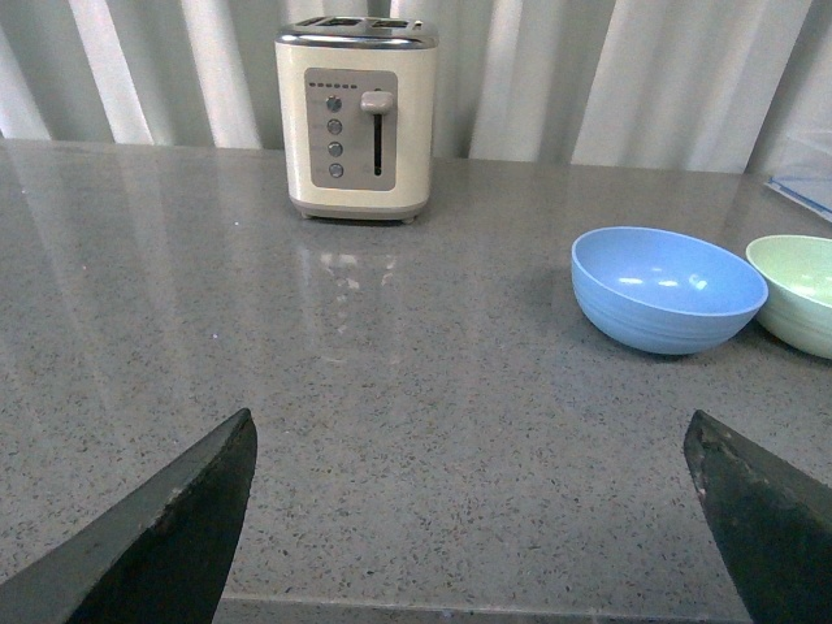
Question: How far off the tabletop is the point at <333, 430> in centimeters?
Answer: It's 0.0 cm up.

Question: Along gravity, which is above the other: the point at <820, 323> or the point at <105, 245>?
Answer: It's the point at <820, 323>.

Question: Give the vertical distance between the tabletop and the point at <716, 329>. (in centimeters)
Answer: It's 4.3 cm up.

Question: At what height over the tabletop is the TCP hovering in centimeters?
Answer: The tips are 14.7 cm up.

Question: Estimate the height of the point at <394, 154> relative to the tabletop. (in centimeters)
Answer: Its height is 8.1 cm.

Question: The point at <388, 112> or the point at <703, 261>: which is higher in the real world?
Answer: It's the point at <388, 112>.

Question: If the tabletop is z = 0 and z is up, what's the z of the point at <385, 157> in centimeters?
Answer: It's 7.8 cm up.

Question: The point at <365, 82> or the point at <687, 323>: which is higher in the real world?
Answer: The point at <365, 82> is higher.

